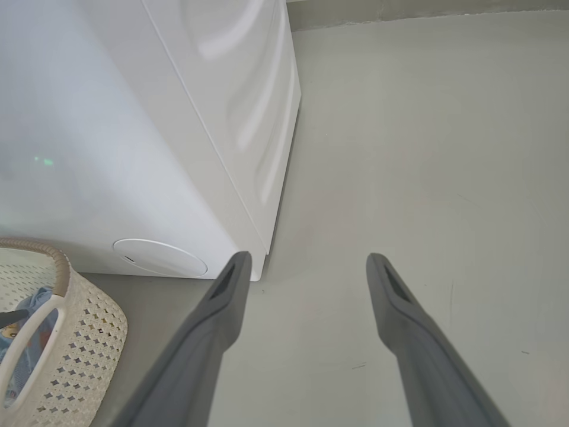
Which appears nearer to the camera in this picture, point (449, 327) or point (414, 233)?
point (449, 327)

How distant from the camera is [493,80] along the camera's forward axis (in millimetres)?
496

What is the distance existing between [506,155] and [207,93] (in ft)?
1.40

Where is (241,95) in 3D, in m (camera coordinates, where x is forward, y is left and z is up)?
(0.295, 0.042, 0.119)

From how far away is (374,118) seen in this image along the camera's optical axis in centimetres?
50.6

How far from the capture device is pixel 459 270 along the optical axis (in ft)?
1.08

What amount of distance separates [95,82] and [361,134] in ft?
1.37

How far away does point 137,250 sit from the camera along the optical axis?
32.5 cm

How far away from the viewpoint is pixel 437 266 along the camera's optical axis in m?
0.34

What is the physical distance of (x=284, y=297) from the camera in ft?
1.19

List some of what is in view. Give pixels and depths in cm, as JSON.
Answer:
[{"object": "washing machine", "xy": [98, 118], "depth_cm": 16.8}, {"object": "round cap", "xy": [159, 258], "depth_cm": 33.8}]

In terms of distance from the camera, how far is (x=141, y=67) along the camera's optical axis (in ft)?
0.53

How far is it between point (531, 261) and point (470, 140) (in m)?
0.21

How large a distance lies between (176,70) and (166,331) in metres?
0.31

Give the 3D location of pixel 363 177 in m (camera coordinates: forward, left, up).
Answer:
(0.439, -0.124, 0.056)

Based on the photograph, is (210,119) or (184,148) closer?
(184,148)

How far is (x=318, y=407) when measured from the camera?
0.29 m

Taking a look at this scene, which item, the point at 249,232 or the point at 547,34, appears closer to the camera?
the point at 249,232
